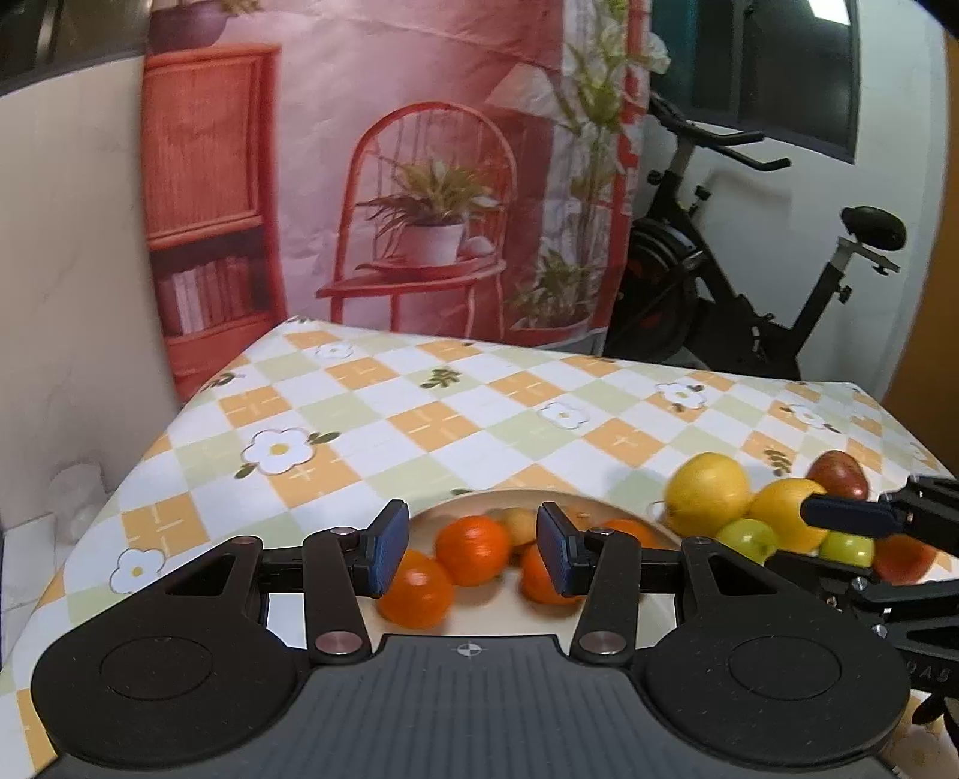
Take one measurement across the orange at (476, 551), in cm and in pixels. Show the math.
Real size ≈ 3.5 cm
Opposite edges: (453, 521), (495, 576)
Size in the image = √((495 - 453)² + (576 - 521)²) = 69 px
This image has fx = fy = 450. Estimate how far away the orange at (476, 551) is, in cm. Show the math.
Depth = focal length · real size / size in the image = 450 · 3.5 / 69 = 22.8 cm
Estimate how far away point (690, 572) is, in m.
0.079
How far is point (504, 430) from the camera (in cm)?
36.4
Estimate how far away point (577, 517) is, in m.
0.240
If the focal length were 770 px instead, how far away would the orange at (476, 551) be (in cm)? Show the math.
Depth = focal length · real size / size in the image = 770 · 3.5 / 69 = 39.1 cm
